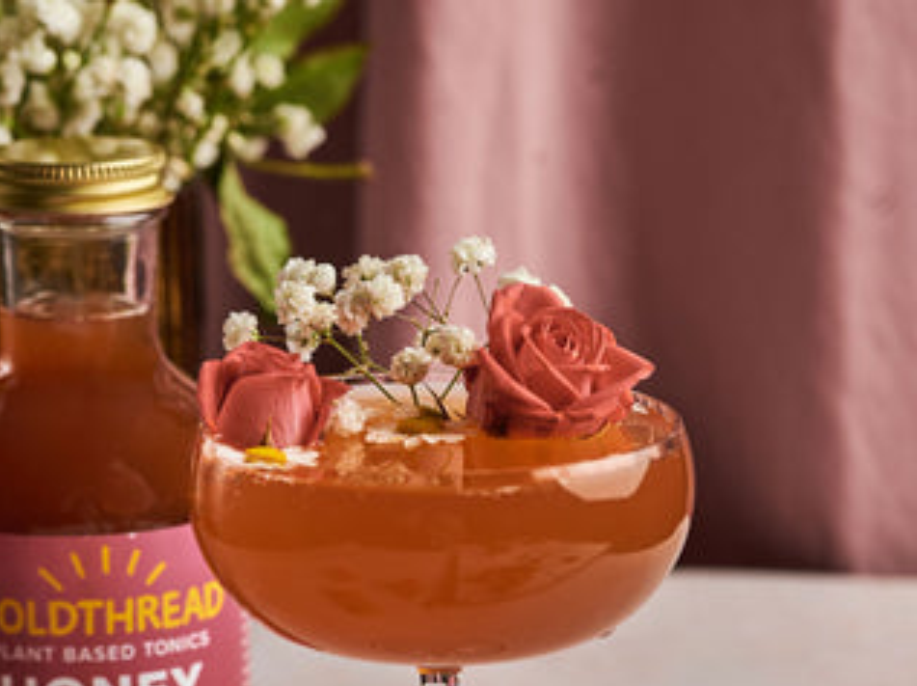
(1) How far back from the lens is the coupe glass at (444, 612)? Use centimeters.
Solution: 72.1
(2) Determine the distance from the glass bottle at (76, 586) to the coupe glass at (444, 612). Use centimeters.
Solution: 11.8
